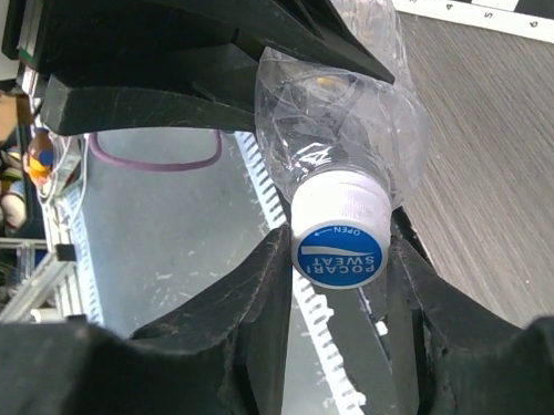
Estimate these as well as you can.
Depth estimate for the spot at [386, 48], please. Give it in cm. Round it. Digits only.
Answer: 22
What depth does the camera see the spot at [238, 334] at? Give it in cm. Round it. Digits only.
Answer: 8
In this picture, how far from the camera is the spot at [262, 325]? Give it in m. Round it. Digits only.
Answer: 0.10
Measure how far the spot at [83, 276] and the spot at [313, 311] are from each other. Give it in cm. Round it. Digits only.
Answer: 45
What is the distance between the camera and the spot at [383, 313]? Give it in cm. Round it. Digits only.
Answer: 39
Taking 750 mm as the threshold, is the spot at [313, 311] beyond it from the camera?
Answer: no
